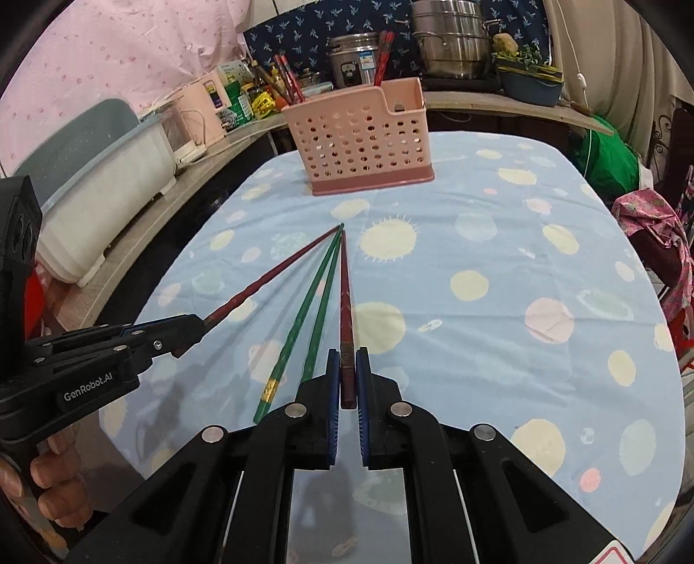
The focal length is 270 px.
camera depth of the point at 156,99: 567mm
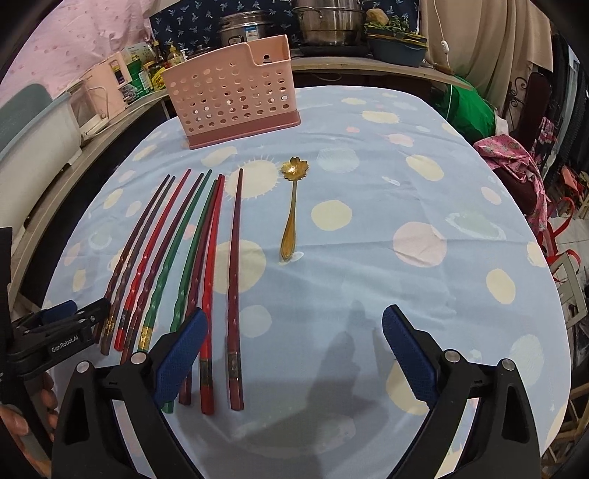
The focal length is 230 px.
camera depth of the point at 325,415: 109mm
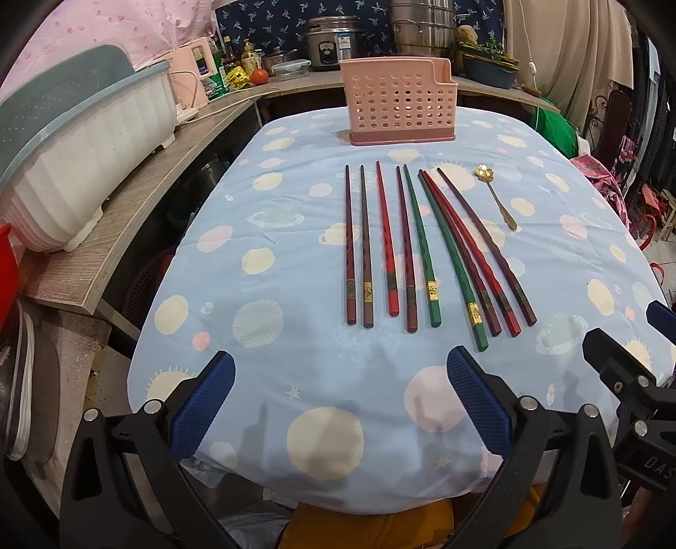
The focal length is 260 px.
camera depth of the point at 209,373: 88mm
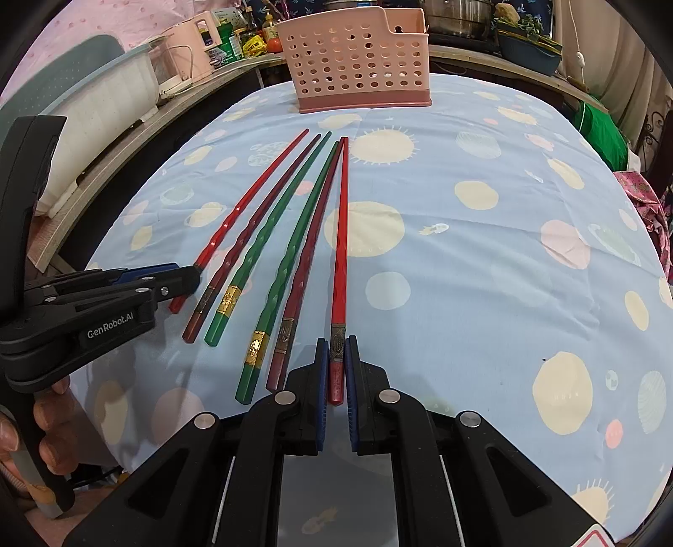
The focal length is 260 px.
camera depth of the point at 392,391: 75mm
